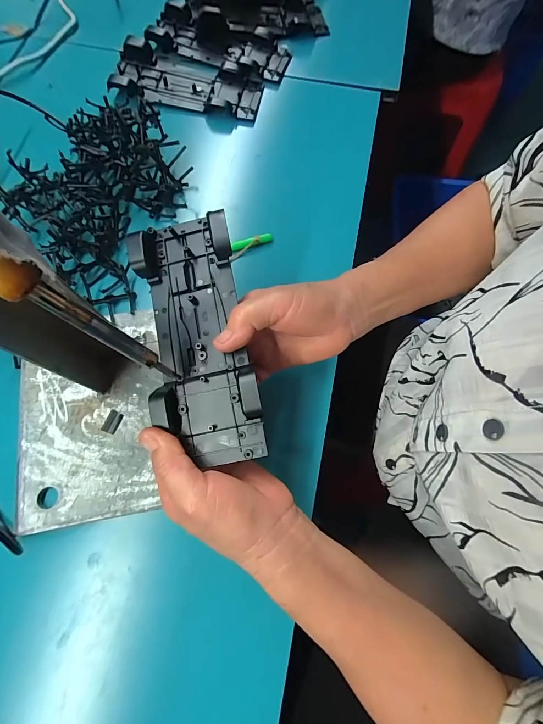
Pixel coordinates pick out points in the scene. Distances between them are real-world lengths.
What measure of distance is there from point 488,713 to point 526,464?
0.168 meters

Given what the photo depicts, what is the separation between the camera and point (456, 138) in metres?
1.013

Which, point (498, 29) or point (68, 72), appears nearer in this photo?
point (68, 72)

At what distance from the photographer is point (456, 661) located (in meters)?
0.225

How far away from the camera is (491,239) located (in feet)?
0.987

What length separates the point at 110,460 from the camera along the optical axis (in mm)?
302

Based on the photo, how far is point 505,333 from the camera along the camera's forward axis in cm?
19.9

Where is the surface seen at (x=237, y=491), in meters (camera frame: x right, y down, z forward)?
(-0.023, 0.086, 0.219)

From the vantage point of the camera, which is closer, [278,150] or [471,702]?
[471,702]

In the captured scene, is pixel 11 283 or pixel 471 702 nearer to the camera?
pixel 11 283

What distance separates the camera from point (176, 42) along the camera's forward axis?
451 mm

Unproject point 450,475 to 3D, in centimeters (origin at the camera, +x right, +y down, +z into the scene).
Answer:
(13.1, 8.3, 24.0)

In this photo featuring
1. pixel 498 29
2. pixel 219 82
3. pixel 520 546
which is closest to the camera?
pixel 520 546

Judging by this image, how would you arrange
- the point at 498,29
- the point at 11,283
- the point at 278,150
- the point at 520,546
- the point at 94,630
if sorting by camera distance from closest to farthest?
the point at 11,283
the point at 520,546
the point at 94,630
the point at 278,150
the point at 498,29

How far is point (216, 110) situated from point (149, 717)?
2.020 feet

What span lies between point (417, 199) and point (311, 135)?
62.8 cm

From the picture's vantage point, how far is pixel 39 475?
0.974 feet

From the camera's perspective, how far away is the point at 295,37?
47.5 cm

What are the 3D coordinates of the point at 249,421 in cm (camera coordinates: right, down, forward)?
(-1.6, 4.2, 23.1)

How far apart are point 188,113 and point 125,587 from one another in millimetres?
540

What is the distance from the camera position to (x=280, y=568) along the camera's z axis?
0.701ft

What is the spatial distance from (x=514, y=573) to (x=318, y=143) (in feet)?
1.981

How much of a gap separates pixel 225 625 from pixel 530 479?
0.848ft
